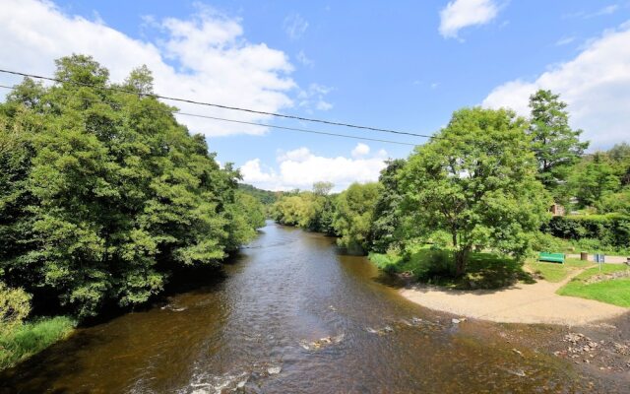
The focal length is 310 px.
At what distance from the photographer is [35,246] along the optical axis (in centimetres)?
1688

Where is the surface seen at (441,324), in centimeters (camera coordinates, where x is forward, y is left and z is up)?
(1820, -752, -758)

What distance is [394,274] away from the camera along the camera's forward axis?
31.9 m

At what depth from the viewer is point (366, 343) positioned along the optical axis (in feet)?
52.4

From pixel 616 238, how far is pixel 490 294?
56.9ft

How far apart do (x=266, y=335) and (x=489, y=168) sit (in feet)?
61.9

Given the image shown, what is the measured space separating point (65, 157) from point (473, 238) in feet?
82.2

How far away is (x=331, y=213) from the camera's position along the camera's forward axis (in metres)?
78.7

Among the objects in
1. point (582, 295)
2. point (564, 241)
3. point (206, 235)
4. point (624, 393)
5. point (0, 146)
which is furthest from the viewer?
point (564, 241)

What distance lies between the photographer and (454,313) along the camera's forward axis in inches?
777

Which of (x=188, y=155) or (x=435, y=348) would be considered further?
(x=188, y=155)

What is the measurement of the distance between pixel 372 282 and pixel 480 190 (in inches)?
505

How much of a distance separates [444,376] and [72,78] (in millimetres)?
26543

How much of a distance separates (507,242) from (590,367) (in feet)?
30.5

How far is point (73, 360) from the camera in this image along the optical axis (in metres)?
14.1

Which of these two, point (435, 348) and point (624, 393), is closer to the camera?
point (624, 393)

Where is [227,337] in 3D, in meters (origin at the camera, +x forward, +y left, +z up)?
(16.91, 4.81, -7.74)

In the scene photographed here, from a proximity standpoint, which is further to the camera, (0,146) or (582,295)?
(582,295)

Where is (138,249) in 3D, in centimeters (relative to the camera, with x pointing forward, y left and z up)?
(1961, 1131, -337)

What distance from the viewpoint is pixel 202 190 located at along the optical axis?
2984 cm

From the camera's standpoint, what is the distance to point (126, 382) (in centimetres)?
1241

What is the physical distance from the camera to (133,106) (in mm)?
20609

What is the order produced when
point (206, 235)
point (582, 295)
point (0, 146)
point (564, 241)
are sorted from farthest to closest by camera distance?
point (564, 241) > point (206, 235) > point (582, 295) > point (0, 146)
